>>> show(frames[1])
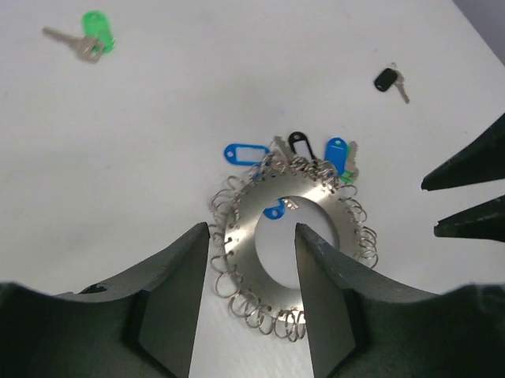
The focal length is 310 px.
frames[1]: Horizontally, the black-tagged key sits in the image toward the right.
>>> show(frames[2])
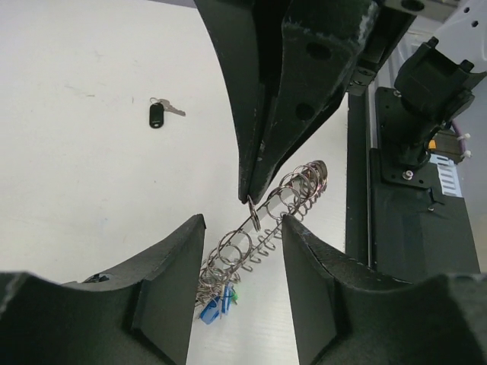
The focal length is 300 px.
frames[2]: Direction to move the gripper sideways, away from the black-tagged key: right.
